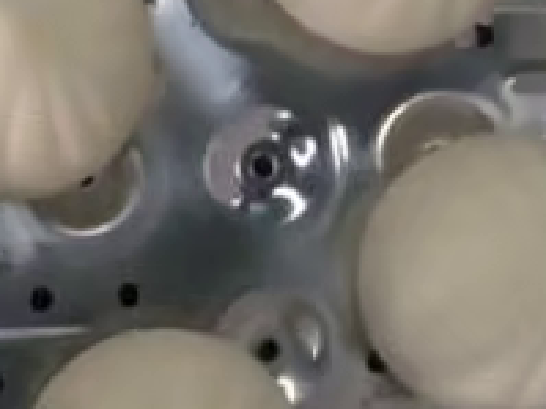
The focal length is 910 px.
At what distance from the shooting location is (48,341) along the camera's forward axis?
0.25 meters

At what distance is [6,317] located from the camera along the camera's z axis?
0.802ft

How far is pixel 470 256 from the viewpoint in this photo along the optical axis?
8.93 inches

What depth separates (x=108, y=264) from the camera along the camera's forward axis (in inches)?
9.88

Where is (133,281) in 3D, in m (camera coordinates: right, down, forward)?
(-0.040, 0.022, 0.252)

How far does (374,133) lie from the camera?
0.27m

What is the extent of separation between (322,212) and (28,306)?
0.287ft

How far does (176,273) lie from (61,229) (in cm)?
3.5

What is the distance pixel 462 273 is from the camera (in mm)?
226

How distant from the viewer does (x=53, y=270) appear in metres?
0.25

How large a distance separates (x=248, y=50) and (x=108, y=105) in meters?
0.06

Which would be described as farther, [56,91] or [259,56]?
[259,56]

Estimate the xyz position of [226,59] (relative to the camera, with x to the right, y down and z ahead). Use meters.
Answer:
(-0.014, -0.041, 0.262)

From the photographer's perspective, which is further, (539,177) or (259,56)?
(259,56)

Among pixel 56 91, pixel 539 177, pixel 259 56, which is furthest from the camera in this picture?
pixel 259 56

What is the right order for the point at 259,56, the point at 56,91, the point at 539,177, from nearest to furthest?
the point at 56,91 → the point at 539,177 → the point at 259,56

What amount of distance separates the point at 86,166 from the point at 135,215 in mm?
36

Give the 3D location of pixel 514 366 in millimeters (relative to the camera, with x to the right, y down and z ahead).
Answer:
(57, 39, 224)

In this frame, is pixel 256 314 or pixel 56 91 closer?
pixel 56 91

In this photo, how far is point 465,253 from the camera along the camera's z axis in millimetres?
227

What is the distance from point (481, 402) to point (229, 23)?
123 millimetres

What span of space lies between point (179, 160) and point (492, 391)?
0.338ft

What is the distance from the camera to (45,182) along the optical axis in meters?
0.22
